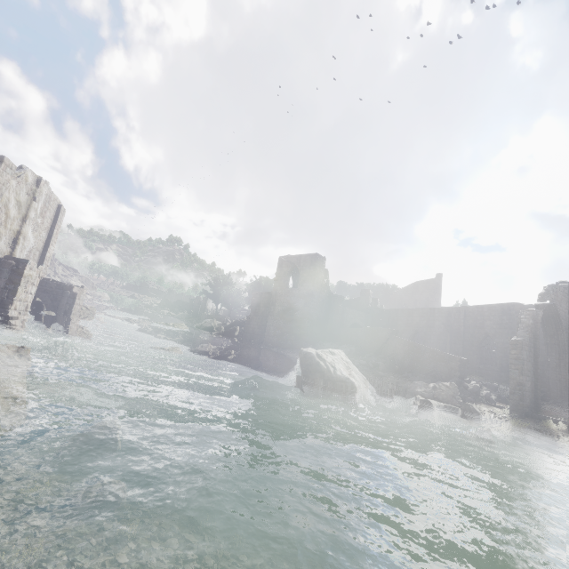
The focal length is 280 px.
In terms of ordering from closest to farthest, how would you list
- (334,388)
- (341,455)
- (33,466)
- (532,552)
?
(33,466), (532,552), (341,455), (334,388)

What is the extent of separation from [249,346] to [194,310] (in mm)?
32912

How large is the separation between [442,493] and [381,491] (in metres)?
1.84

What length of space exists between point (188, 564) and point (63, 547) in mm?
1675

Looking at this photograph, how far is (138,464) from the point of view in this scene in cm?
640

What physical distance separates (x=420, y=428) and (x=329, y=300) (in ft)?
74.8

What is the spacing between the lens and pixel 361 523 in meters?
6.42

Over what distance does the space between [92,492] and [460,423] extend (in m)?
14.9

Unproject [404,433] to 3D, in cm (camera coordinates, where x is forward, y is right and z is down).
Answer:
(1317, 558, 689)

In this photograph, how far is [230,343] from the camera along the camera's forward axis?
116 feet

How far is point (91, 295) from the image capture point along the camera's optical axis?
67.4 m

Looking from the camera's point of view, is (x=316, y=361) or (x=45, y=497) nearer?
(x=45, y=497)

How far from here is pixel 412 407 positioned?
49.0 feet

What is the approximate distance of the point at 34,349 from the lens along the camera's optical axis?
12906mm

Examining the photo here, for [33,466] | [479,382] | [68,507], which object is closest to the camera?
[68,507]

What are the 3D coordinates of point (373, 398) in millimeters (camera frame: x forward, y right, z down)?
(16953, 5324, 6808)

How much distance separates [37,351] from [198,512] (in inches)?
480

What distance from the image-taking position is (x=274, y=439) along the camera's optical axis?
34.8ft

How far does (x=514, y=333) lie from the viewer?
24.9 meters

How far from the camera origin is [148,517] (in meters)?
4.83

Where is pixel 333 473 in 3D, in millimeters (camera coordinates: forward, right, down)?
(8734, 1515, 5800)

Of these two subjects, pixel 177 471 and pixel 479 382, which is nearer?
pixel 177 471

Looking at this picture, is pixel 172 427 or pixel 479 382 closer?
pixel 172 427
